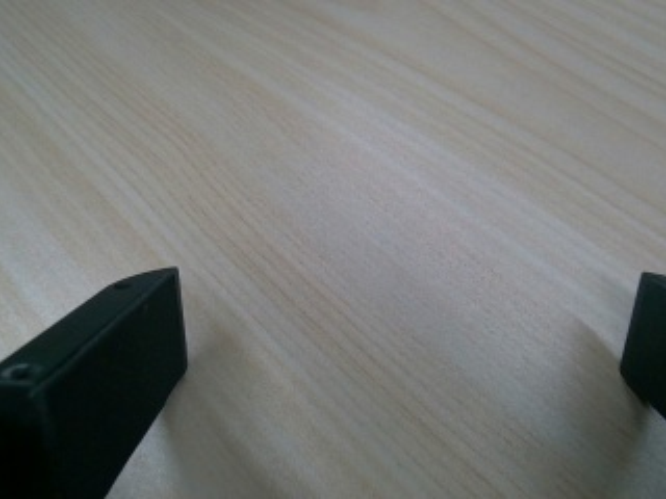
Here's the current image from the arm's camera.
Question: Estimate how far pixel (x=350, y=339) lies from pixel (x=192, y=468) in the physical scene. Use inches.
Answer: ~1.6 in

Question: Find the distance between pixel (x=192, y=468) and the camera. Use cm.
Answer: ~8.9 cm

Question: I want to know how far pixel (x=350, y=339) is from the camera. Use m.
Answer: ~0.100 m

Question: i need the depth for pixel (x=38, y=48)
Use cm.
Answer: ~14.6 cm

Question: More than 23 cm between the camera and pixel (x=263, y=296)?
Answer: Nope

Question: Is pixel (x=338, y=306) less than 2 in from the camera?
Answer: Nope

